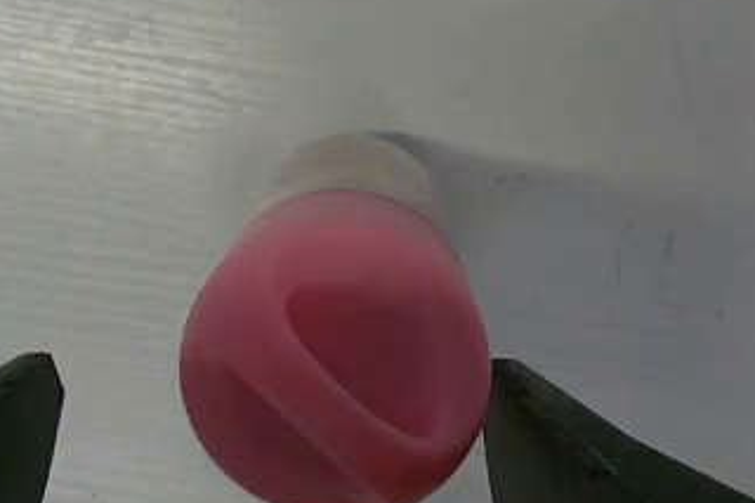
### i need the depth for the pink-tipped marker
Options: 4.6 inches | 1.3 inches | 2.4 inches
4.6 inches

